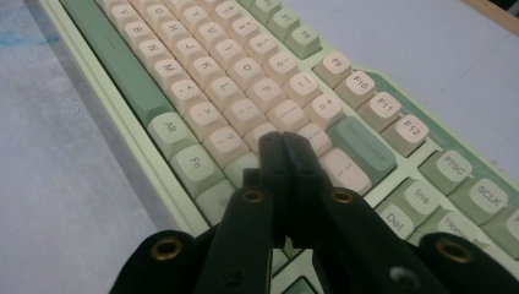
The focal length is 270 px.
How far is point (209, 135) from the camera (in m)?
0.133
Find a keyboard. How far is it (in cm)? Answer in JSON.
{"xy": [211, 72], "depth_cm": 15.1}
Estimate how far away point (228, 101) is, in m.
0.145
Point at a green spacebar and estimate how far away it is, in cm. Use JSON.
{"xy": [148, 102], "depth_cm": 13.8}
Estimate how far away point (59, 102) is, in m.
0.163
